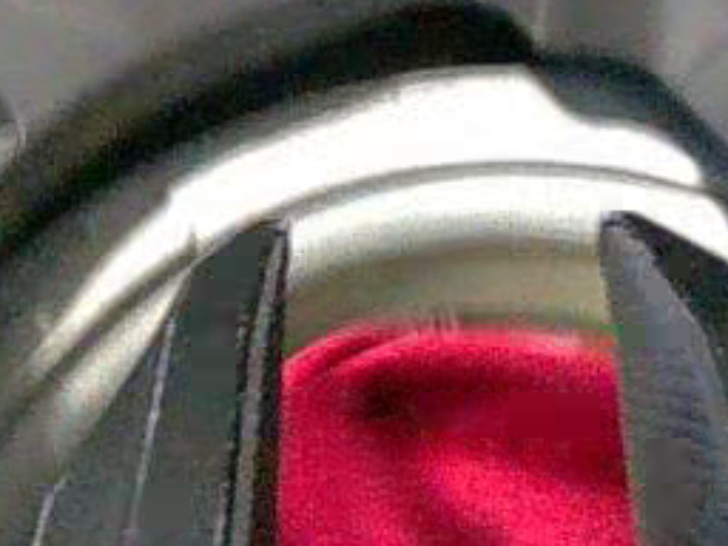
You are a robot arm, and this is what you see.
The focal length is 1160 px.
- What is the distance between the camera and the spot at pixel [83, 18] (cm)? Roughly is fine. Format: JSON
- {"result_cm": 40}
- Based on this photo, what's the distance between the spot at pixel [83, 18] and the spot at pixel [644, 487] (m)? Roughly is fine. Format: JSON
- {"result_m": 0.35}
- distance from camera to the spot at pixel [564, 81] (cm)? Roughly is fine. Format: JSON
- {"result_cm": 44}
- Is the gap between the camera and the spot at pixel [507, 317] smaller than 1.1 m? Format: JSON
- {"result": true}
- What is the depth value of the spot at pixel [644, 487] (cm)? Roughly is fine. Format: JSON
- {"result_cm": 10}
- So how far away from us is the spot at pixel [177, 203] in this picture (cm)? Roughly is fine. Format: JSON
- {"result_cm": 45}
